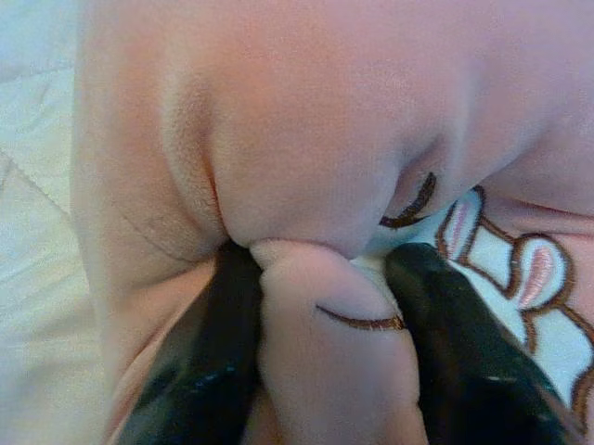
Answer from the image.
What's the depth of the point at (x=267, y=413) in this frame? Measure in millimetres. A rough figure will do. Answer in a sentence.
The point at (x=267, y=413) sits about 67 mm away.

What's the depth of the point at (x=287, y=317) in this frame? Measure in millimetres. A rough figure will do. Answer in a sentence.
The point at (x=287, y=317) sits about 68 mm away.

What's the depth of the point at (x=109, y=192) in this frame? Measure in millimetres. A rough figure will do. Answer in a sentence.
The point at (x=109, y=192) sits about 80 mm away.

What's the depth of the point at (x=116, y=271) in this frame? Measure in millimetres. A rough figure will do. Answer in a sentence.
The point at (x=116, y=271) sits about 88 mm away.

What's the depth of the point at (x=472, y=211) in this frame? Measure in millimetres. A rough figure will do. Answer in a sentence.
The point at (x=472, y=211) sits about 102 mm away.

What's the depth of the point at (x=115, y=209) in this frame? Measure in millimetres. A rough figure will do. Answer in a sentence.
The point at (x=115, y=209) sits about 82 mm away.

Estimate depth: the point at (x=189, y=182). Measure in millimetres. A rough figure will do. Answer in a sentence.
The camera is 74 mm from the point at (x=189, y=182).

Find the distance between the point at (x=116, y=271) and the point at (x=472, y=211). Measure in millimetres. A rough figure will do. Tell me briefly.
Around 91 mm.

